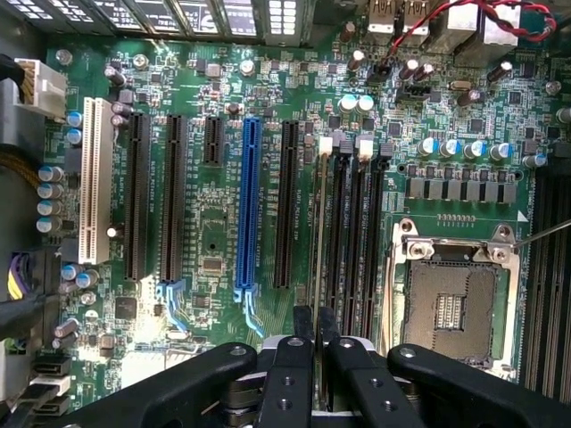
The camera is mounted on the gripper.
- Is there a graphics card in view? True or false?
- False.
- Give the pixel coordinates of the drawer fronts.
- I don't see any drawer fronts in this image.
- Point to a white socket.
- (96, 193)
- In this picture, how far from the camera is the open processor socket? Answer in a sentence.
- It's 7.8 inches away.
